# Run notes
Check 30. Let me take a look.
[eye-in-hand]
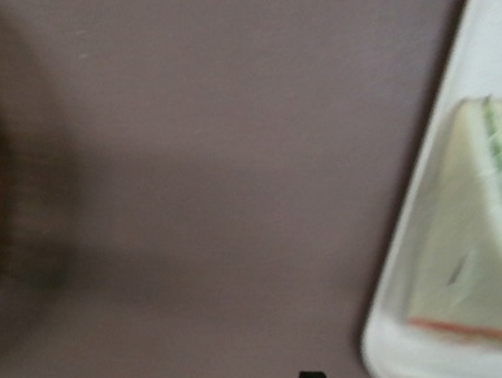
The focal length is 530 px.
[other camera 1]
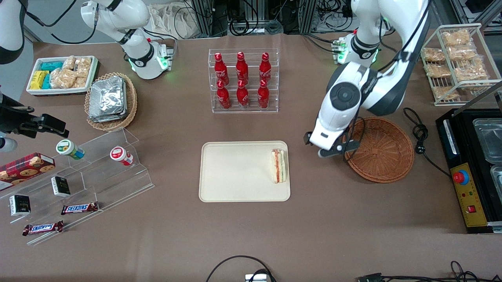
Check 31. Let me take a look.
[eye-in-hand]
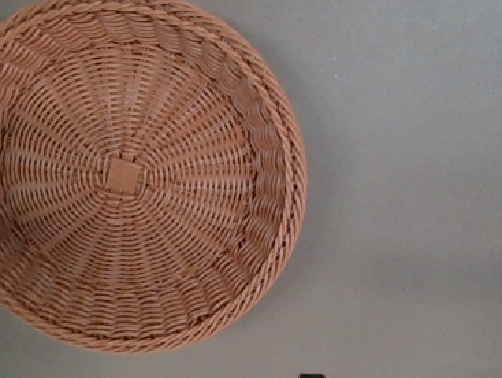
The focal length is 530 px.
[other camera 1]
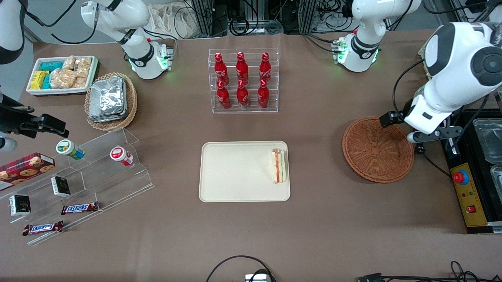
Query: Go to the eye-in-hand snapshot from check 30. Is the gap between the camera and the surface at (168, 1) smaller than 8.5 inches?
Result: No
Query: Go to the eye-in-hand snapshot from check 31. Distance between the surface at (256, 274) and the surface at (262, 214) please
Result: 1.9 inches
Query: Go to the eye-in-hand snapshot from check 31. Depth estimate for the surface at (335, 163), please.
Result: 18.4 inches
